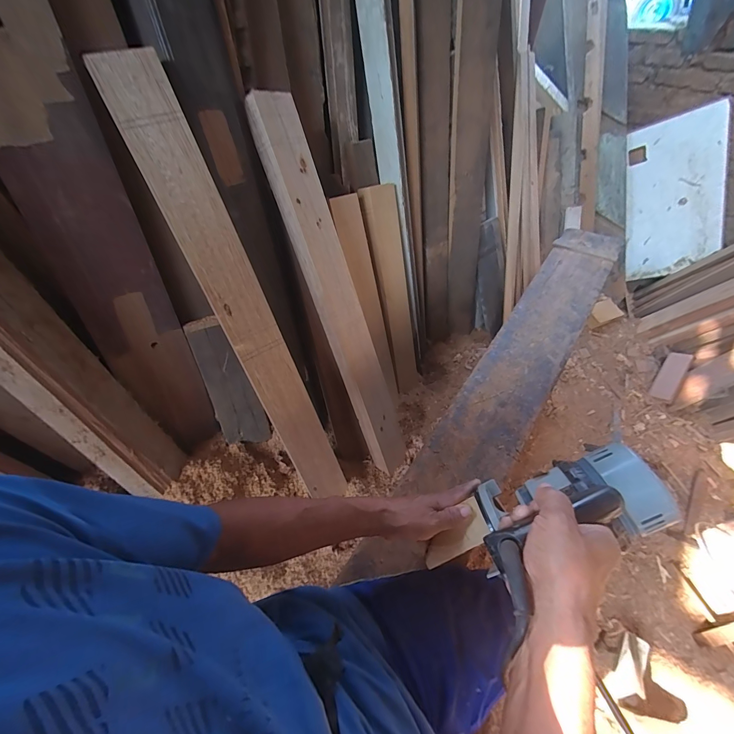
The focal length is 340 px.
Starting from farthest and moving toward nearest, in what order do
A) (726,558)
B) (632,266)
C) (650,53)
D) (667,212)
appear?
(632,266) > (667,212) > (650,53) > (726,558)

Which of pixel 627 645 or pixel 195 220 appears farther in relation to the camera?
pixel 627 645

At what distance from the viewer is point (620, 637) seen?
0.981 m

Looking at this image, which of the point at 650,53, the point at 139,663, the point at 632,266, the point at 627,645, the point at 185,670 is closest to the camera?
the point at 139,663

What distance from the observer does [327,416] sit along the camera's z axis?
3.668 ft

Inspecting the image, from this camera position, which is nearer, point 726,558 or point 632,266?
point 726,558

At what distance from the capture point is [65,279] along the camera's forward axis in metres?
0.600

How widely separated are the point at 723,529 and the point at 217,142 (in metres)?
1.799

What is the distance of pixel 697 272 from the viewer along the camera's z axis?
1.535 m

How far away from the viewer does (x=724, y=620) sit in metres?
0.968

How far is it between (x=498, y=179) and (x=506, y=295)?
1.535ft

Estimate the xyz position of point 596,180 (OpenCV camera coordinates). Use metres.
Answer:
(1.038, -0.844, 1.550)

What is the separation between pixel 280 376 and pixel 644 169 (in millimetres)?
1850

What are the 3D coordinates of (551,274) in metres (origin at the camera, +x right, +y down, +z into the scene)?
(0.586, -0.296, 1.090)

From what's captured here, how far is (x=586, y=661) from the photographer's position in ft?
0.764

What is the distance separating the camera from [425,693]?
0.417 meters

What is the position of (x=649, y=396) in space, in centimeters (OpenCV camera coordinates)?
(117.2, 12.3, 142.3)

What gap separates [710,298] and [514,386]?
1.244m

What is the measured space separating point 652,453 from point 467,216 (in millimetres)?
1150

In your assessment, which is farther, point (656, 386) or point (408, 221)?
point (656, 386)

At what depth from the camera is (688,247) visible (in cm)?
158.3

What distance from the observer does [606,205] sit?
1577mm

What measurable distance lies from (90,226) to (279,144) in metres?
0.404
